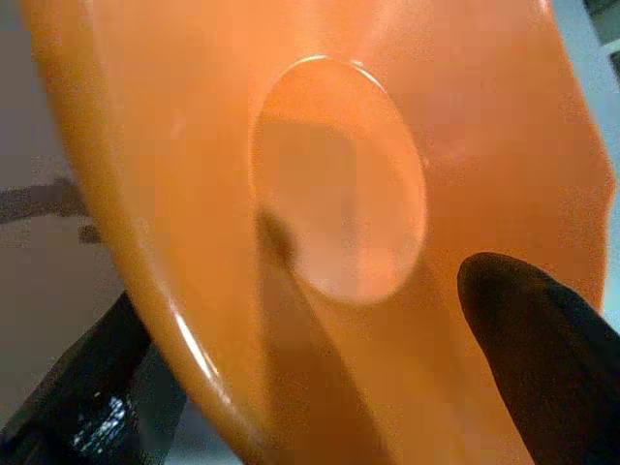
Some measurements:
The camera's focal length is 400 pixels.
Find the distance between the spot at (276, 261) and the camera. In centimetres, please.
Close to 10 cm.
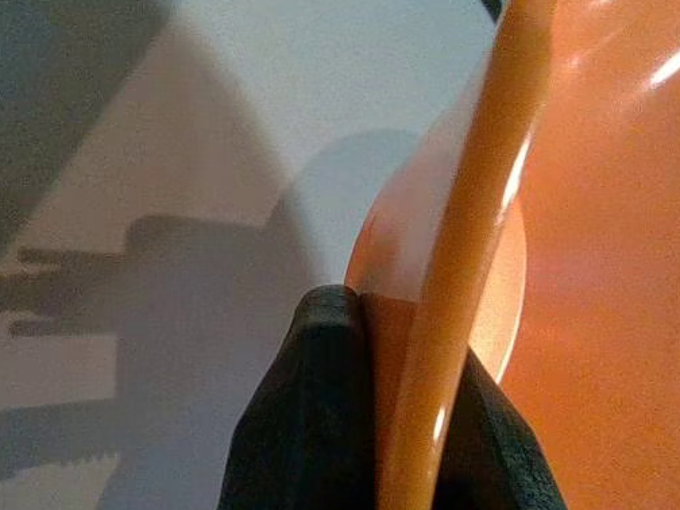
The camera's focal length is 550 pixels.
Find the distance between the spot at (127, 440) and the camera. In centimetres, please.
Close to 13 cm.
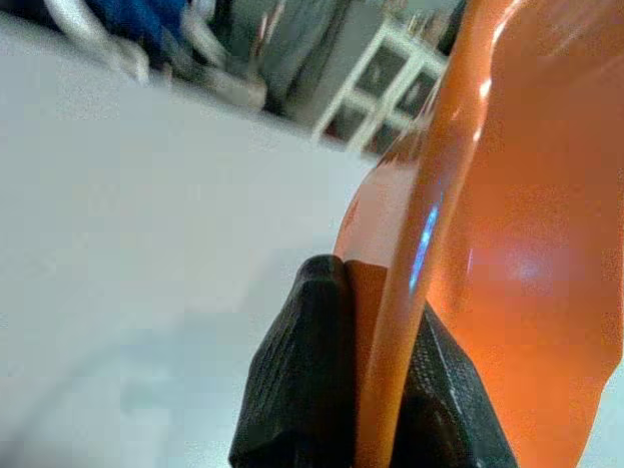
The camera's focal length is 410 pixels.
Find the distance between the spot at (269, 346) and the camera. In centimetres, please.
Close to 7 cm.
